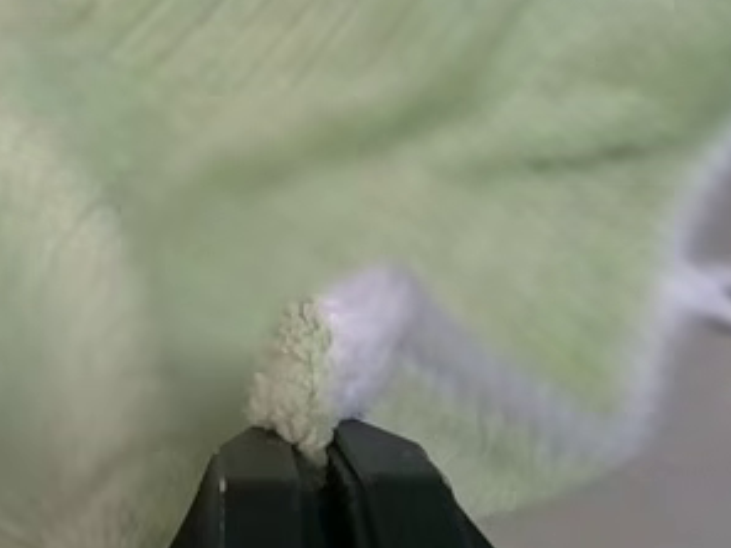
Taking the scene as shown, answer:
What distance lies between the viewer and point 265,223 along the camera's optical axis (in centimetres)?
15.2

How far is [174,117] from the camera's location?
0.500 ft

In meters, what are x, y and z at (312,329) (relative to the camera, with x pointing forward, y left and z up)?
(0.095, 0.005, -0.005)

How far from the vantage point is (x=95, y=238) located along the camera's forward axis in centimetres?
12.9

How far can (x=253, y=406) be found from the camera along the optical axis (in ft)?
0.304

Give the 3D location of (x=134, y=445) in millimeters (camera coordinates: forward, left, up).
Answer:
(106, 26, -19)

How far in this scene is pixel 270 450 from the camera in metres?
0.084

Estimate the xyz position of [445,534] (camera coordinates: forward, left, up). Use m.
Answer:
(0.071, -0.006, -0.019)

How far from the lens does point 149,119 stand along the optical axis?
151 mm

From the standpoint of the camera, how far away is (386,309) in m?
0.104

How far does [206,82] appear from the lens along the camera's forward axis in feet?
0.514

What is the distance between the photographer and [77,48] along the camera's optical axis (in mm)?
154
